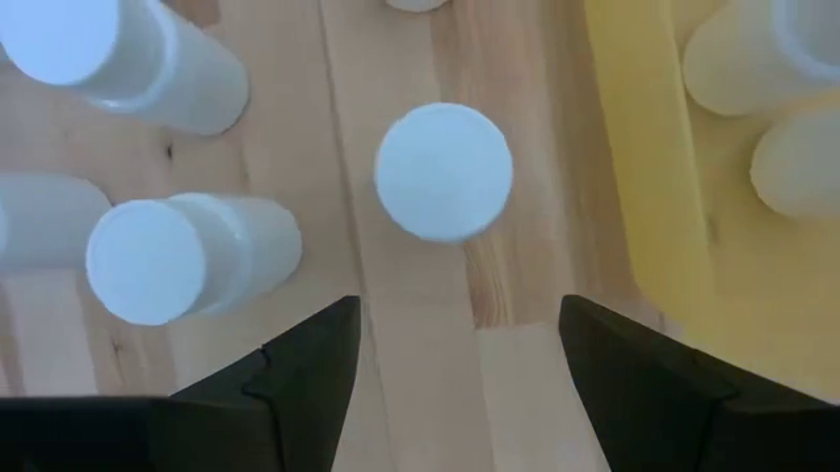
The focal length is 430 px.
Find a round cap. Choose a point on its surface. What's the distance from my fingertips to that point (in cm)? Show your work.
Where the fingertips would meet: pixel (462, 310), depth ≈ 10.9 cm
Round cap: pixel (444, 165), depth ≈ 10.8 cm
Forward = object depth - fingertip depth = 10.8 - 10.9 = -0.1 cm
Right of the fingertips ≈ -0.5 cm
Down from the fingertips ≈ -3.7 cm
Total distance = sqrt(forward^2 + right^2 + down^2) = sqrt((-0.1)^2 + (-0.5)^2 + (-3.7)^2) = 3.7 cm
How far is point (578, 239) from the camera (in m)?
0.177
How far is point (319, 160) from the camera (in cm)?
18.2
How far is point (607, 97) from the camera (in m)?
0.166
